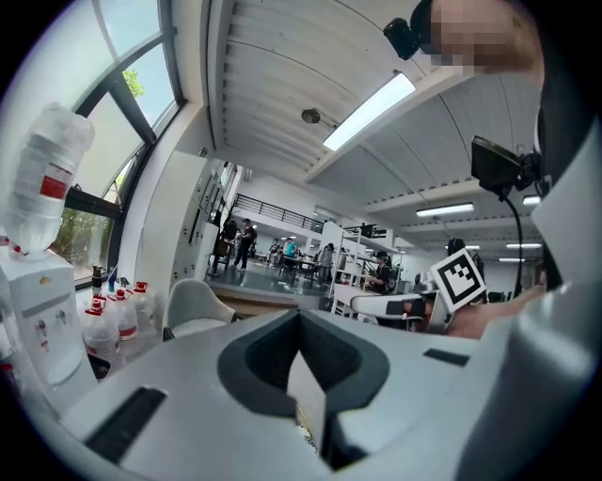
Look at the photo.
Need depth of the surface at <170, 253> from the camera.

105.1 centimetres

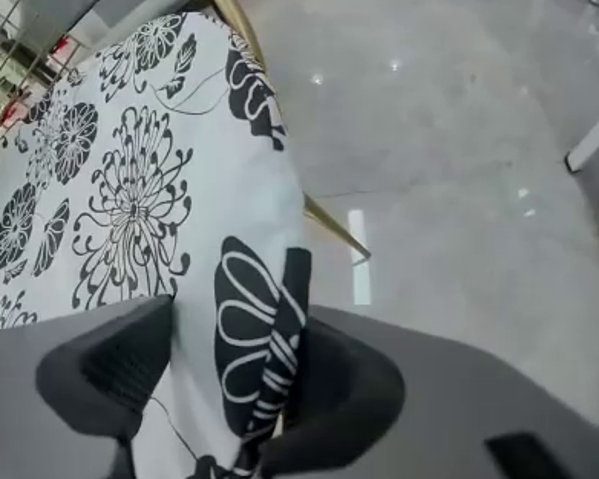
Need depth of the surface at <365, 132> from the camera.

60.4 centimetres

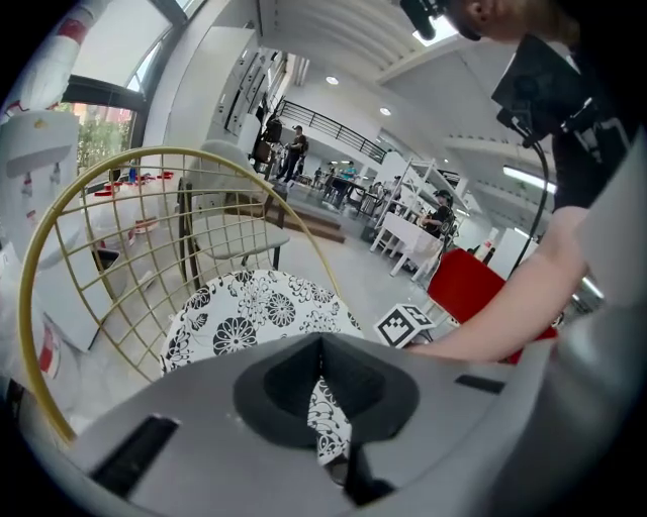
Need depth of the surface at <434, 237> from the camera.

183.4 centimetres

